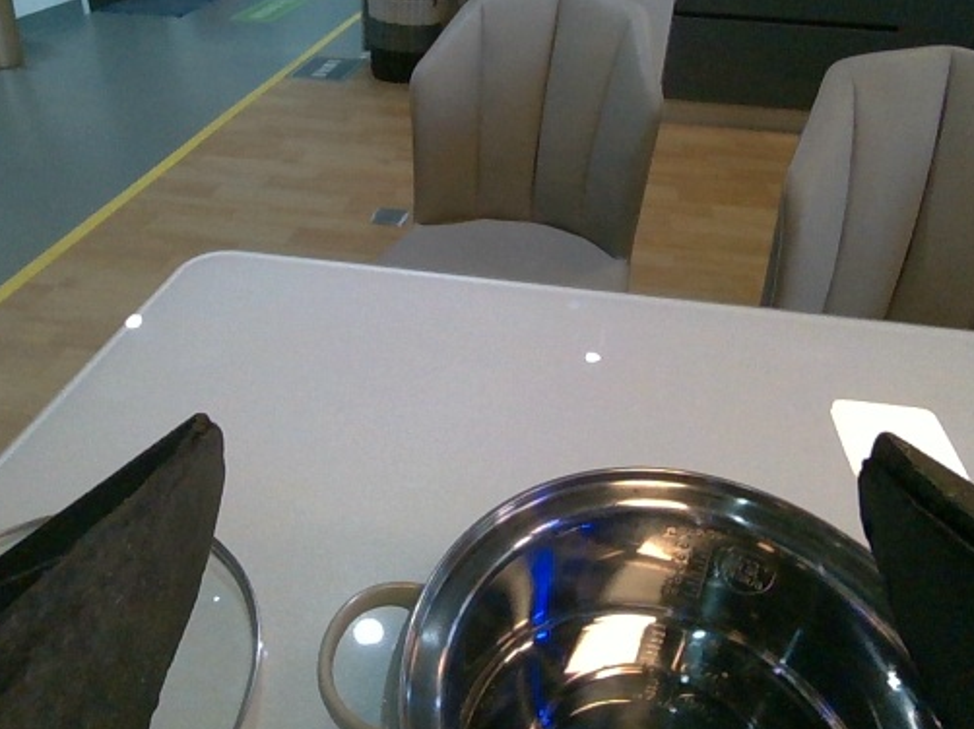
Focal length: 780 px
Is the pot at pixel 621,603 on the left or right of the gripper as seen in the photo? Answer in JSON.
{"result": "right"}
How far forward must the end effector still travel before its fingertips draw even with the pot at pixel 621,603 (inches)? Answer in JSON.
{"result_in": 6.9}
